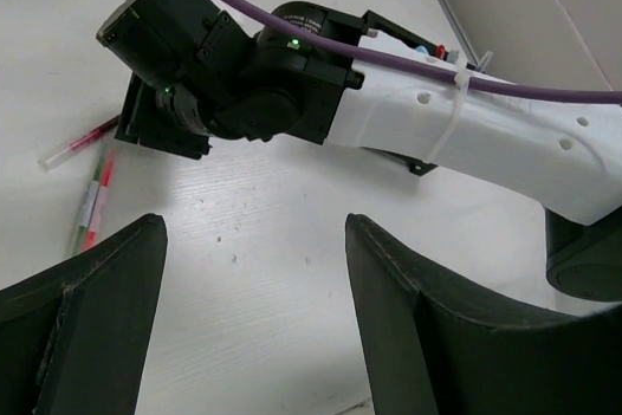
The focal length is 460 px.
The horizontal offset in the image from the tool tip to the pink pen located at (x=60, y=154) is 21cm left.
Ignoring sideways offset, the pink pen located at (x=60, y=154) is ahead of the fingertips along the tool axis by 22cm.
